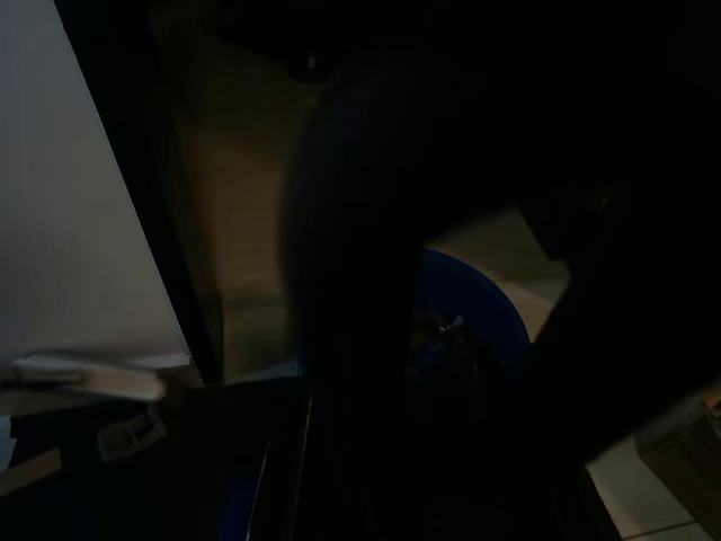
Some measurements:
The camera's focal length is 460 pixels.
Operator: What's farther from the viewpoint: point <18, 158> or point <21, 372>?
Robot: point <21, 372>
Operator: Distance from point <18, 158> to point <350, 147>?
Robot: 39.8 cm
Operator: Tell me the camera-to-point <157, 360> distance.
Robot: 62.3 cm
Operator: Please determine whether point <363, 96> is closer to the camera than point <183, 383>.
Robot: yep
